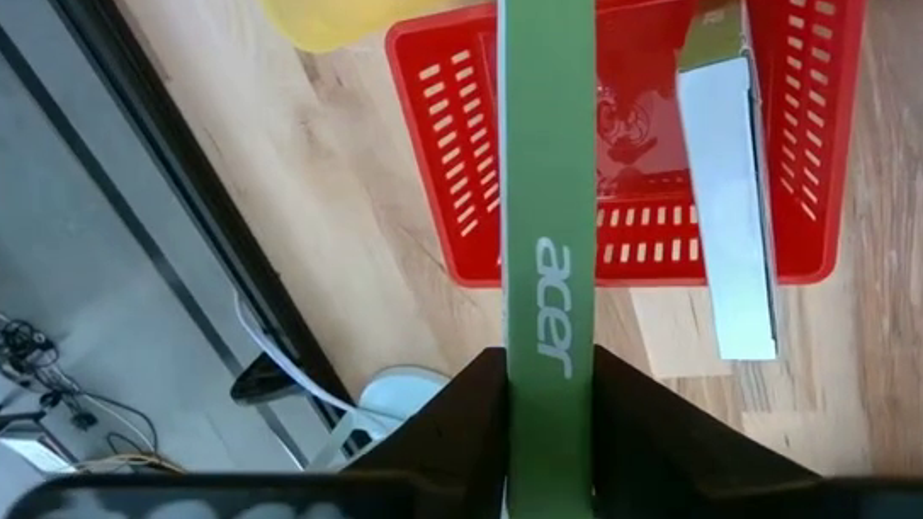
> If you stood in front of the camera, facing it, which way, left or right, would you turn your head to look straight at the white labelled box near (733,188)?
left
> Someone sees this photo directly on a screen. Which half, right or left, should they look at to find the white labelled box near (733,188)?
right
